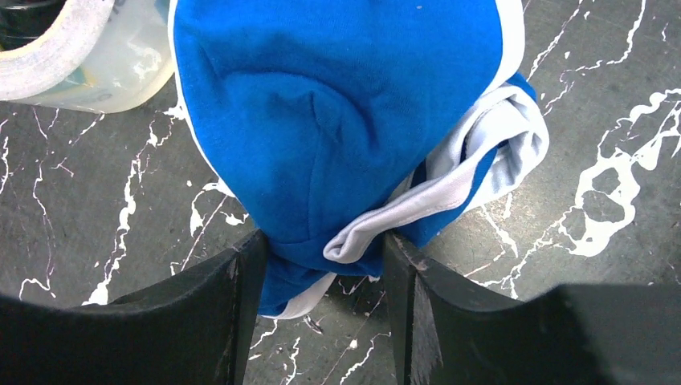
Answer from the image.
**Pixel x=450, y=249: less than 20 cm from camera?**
yes

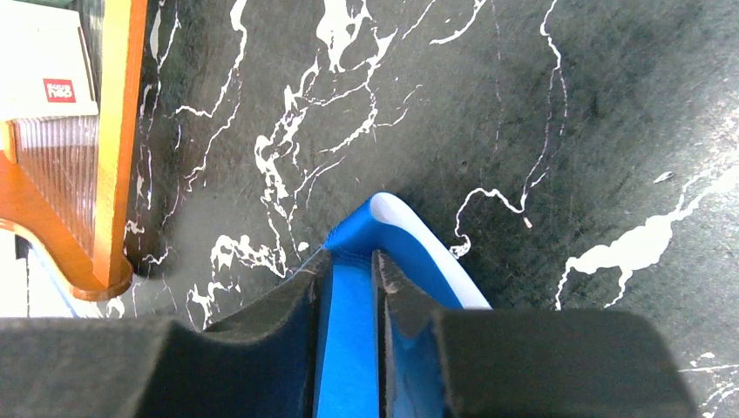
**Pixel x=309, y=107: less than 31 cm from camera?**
yes

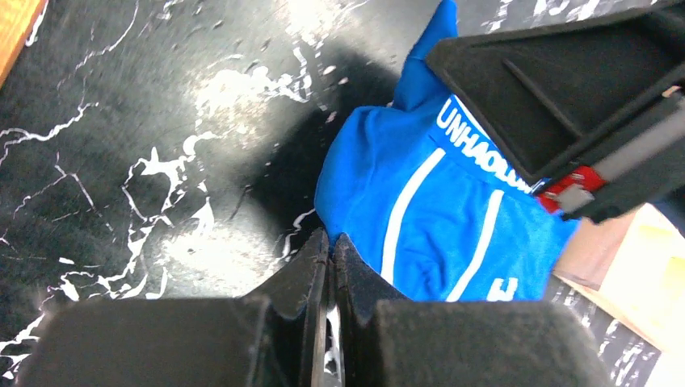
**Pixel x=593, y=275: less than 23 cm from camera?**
no

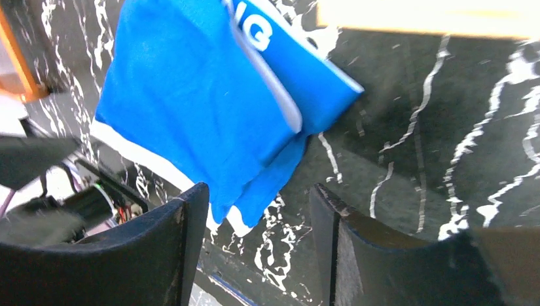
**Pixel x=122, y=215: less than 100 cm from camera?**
yes

